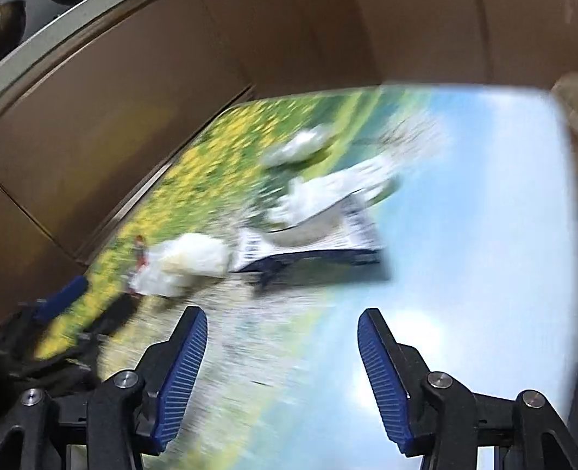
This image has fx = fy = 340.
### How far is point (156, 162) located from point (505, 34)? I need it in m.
1.050 m

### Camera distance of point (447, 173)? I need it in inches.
12.0 in

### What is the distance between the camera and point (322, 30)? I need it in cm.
88.9 cm

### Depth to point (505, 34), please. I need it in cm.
72.9 cm

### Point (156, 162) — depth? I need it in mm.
641 mm

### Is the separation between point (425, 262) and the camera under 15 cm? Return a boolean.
False

